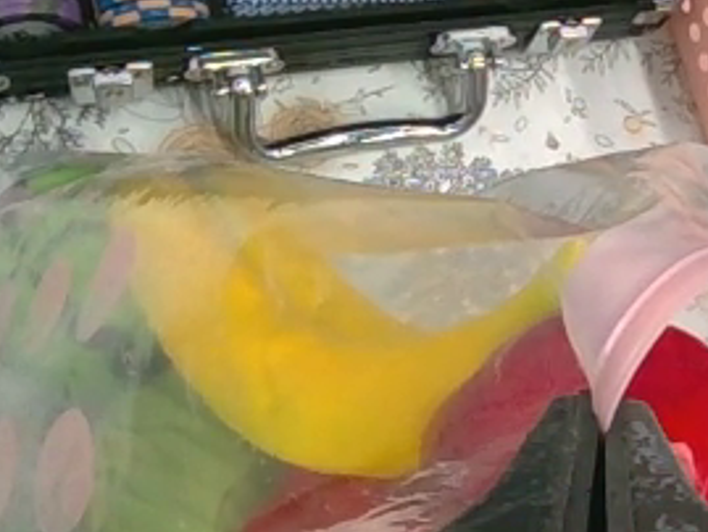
Depth to the surface at (298, 96), please. -> roughly 18.9 in
Estimate depth: the surface at (640, 456). -> roughly 4.5 in
Looking at this photo, what's the depth of the surface at (569, 470)? -> roughly 4.4 in
Along the viewing direction, how far away is the surface at (364, 156)? -> roughly 18.8 in
